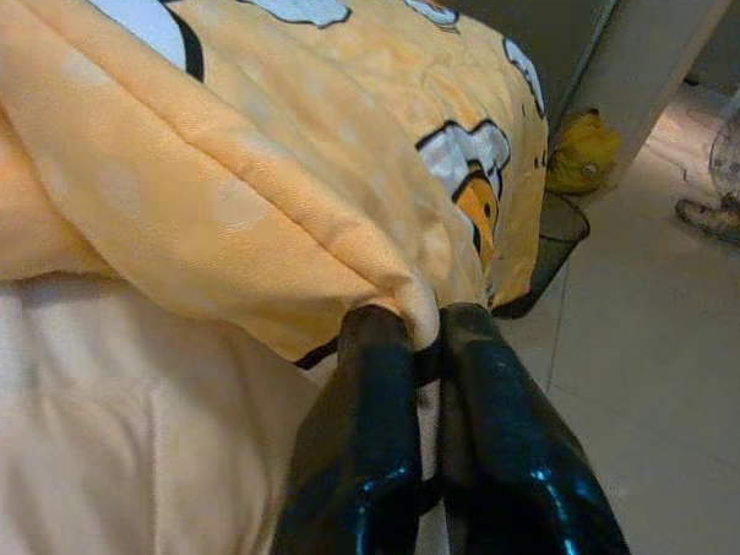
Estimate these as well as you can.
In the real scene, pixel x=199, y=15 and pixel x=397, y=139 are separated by 10.7 cm, point to point.
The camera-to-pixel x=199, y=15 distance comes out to 21.5 cm.
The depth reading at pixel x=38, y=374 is 14.6 cm.
